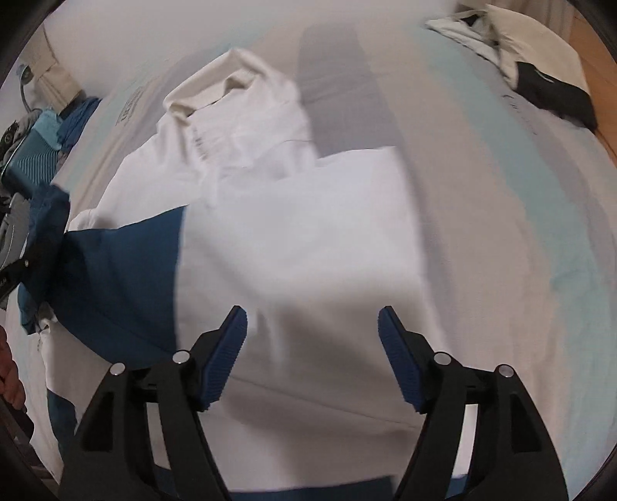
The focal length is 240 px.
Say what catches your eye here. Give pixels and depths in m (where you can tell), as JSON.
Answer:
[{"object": "bed", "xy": [501, 161], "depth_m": 0.251}, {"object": "white-and-blue jacket", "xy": [292, 216]}]

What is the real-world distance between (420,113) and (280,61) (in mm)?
341

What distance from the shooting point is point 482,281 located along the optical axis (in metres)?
0.19

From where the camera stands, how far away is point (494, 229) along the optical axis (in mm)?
209

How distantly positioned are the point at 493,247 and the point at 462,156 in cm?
13.9

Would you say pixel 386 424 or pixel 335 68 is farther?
pixel 335 68

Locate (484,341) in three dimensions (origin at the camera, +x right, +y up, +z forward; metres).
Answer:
(0.148, -0.079, 0.158)

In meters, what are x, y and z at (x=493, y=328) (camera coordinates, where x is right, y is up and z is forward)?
(0.162, -0.070, 0.162)

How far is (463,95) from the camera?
1.053 ft

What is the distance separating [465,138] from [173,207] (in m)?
0.41

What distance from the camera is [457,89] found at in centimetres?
32.9

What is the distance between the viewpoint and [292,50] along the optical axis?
0.43 meters

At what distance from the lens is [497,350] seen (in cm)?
14.9

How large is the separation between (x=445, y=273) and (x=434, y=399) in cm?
16.6

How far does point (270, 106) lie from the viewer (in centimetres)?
31.4

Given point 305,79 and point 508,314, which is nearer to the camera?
point 508,314

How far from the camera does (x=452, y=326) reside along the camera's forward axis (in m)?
0.17

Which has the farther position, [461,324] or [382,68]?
[382,68]
